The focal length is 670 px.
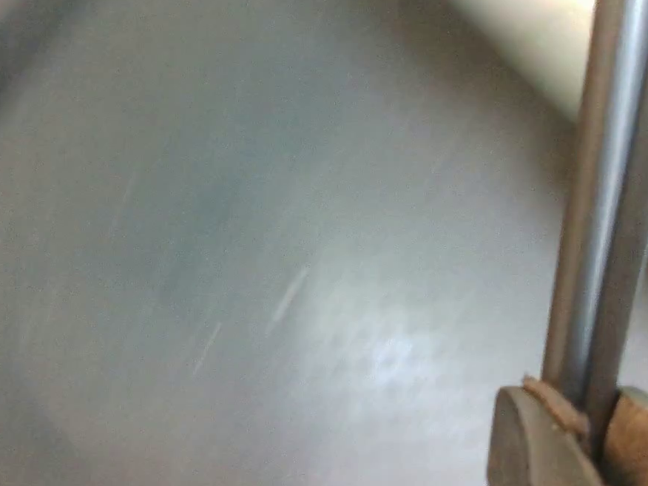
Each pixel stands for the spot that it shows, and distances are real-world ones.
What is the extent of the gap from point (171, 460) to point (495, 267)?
151 mm

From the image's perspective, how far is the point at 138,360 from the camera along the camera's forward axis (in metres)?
0.258

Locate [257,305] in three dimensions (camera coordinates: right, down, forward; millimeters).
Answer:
(-27, 25, 266)

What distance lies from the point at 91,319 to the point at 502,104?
0.187 meters

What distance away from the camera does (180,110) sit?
26.9 cm

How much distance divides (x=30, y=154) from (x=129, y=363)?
0.089 meters

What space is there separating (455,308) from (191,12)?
6.28 inches

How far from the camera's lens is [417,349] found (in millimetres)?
271

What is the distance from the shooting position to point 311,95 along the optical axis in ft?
0.904

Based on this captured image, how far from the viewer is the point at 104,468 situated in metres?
0.251

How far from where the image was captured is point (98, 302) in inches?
10.18

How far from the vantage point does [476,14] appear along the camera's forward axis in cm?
28.0

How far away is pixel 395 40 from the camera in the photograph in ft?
0.918

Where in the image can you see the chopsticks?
(614,206)

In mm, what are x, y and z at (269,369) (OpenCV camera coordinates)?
(-21, 50, 264)
